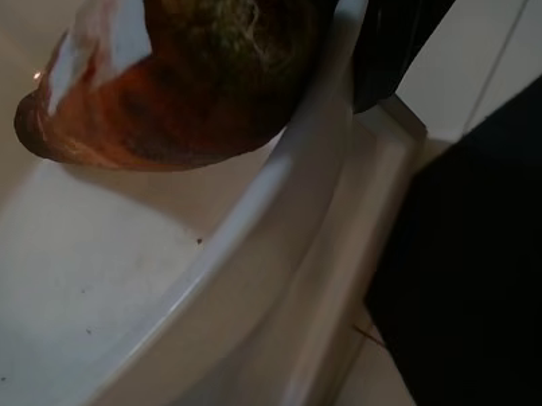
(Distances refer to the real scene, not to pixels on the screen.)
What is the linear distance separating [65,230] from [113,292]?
2.8 cm

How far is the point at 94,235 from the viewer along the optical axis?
149 millimetres

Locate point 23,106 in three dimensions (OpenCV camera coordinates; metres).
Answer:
(-0.071, -0.028, 0.154)

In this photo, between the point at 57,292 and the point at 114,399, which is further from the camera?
the point at 57,292

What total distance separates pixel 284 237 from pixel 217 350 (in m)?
0.020

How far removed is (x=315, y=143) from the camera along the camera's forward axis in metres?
0.071

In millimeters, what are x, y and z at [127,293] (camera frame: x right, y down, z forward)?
(-36, 23, 136)

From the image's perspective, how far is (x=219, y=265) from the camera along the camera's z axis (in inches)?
2.61

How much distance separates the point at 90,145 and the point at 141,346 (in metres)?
0.037

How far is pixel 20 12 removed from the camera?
0.524ft

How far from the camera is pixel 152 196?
140 mm

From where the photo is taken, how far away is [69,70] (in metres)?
0.085

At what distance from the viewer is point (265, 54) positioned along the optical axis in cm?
6.5

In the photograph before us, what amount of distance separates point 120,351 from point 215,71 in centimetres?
3.6

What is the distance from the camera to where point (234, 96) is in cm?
6.8

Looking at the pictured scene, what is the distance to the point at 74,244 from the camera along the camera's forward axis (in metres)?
0.151

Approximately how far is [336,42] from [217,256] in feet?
0.103

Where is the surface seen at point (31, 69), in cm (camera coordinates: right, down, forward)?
(-7.4, -4.1, 16.5)

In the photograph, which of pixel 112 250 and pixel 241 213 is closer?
pixel 241 213

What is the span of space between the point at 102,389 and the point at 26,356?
0.280ft
